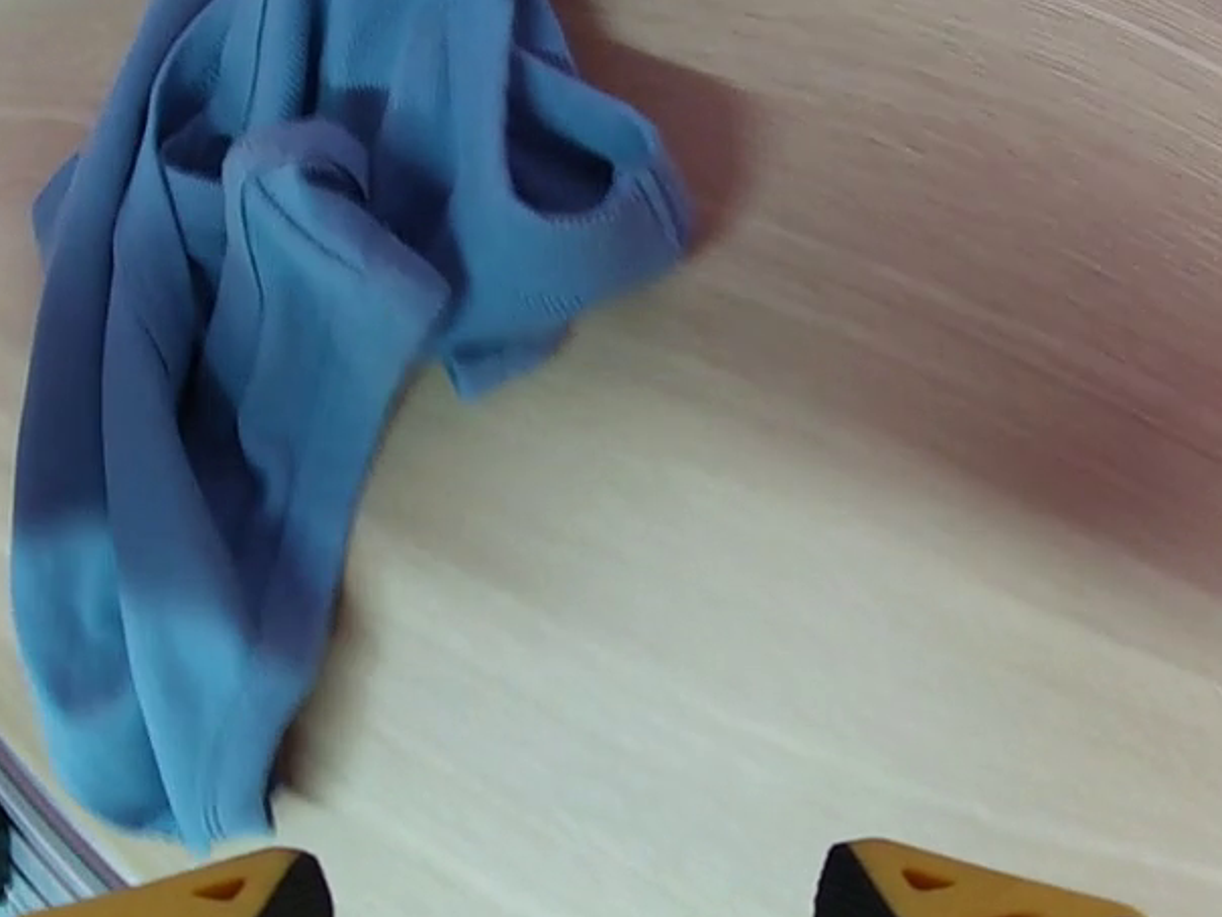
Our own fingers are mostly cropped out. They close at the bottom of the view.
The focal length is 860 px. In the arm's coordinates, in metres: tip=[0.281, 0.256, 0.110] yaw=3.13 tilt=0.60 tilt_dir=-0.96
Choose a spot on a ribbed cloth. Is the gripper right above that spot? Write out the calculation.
Ribbed cloth: pixel (351, 169)
Spot straight below the gripper: (745, 686)
Gap right in the picture ≈ -0.077 m
Gap up in the picture ≈ 0.117 m
Picture right, in the arm's axes = (cos(yaw), sin(yaw)) = (cos(3.13), sin(3.13)) = (-1.000, 0.012)
Picture up, in the arm's axes = (-sin(yaw), cos(yaw)) = (-0.012, -1.000)
Move = gap right × picture right + gap up × picture up = -0.077 × (-1.000, 0.012) + 0.117 × (-0.012, -1.000) = (0.076, -0.118) m
Target = tip + move = (0.281, 0.256) + (0.076, -0.118) = (0.357, 0.138) m
Distance to move = √(0.076² + (-0.118)²) = 0.140 m
Lined up (within 0.02 m)? 0.140 ≥ 0.02, so no
